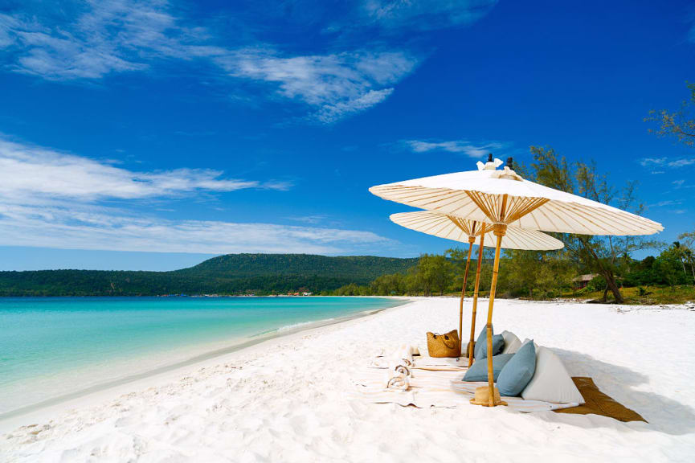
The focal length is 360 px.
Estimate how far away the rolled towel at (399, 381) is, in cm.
455.9
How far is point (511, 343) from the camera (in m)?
5.184
